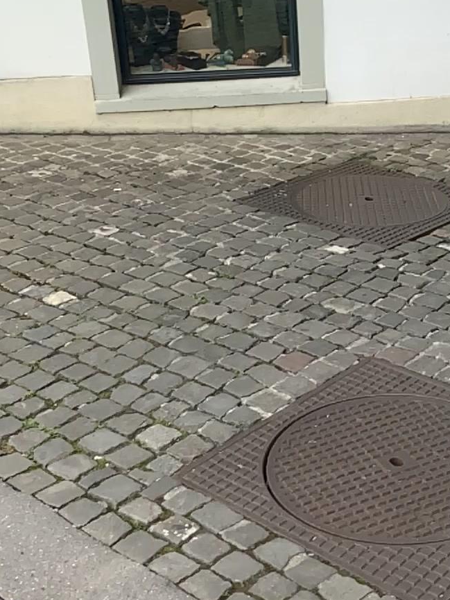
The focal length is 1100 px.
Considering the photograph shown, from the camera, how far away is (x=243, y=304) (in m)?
3.66

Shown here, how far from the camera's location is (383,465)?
2.74 metres

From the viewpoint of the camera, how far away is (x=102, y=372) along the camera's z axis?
129 inches

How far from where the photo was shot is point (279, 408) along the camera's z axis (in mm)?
3028

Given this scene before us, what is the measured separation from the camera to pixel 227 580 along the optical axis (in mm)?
2368

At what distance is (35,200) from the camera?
4.66 metres

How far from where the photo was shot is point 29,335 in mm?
3519

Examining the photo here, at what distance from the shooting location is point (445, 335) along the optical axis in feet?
11.1
